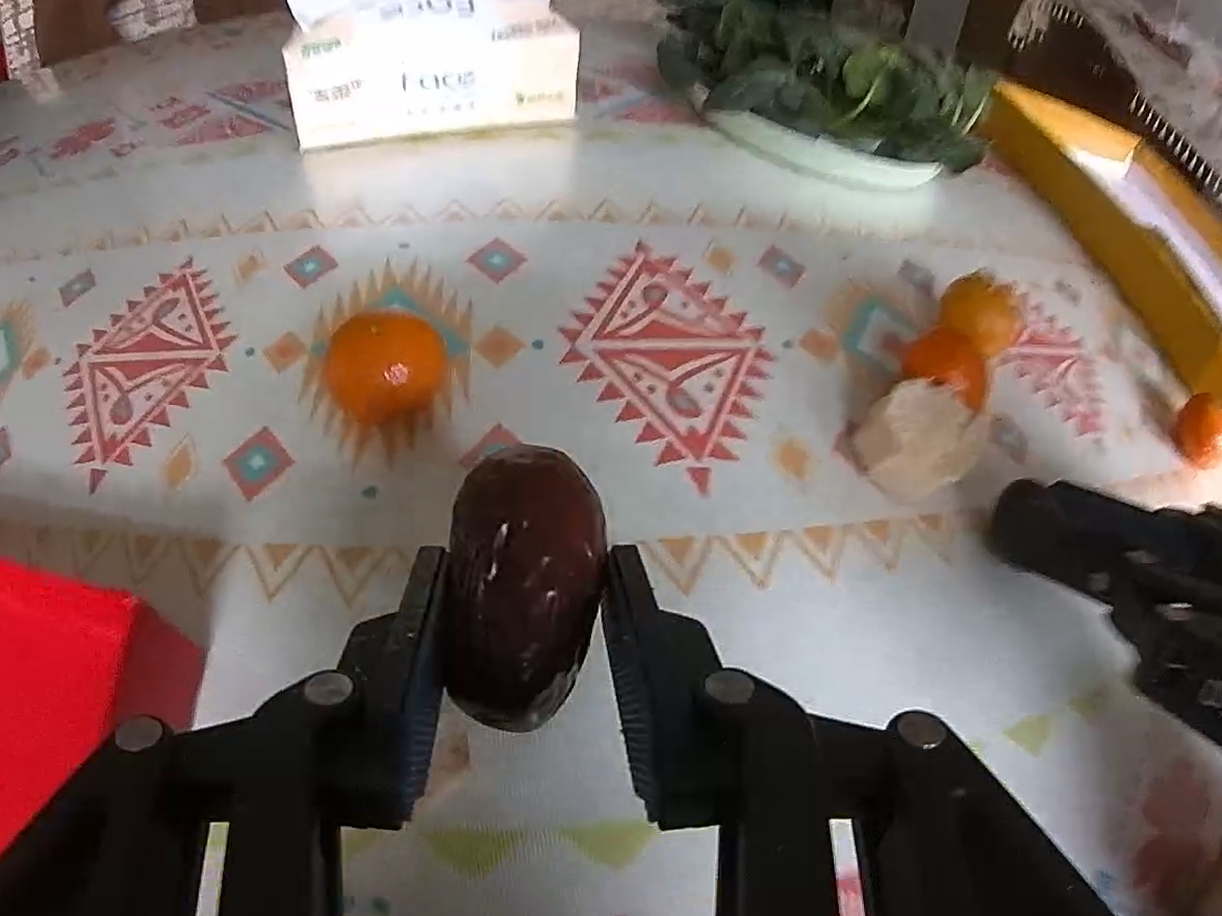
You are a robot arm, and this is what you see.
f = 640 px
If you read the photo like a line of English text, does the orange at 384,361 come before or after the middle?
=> Before.
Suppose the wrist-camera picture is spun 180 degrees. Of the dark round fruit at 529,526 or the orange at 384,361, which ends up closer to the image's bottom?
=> The orange.
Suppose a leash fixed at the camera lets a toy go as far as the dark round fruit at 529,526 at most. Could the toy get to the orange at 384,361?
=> No.
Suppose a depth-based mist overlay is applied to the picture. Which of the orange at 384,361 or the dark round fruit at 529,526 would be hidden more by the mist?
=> The orange.
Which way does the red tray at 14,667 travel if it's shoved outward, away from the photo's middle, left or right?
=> Left.
